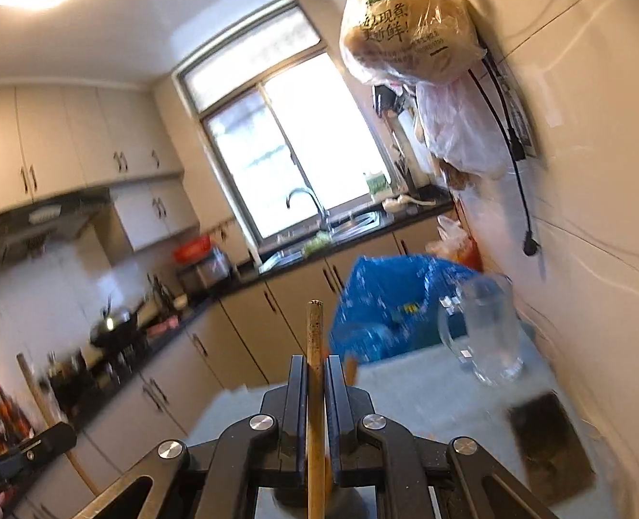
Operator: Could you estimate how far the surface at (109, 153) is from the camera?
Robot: 1387 millimeters
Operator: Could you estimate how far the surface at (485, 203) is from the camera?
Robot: 803 millimeters
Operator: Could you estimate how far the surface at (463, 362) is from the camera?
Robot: 436 millimeters
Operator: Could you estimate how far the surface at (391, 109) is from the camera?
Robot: 1531 millimeters
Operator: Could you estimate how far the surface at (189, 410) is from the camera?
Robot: 1173 millimeters
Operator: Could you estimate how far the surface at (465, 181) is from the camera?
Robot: 889 millimeters
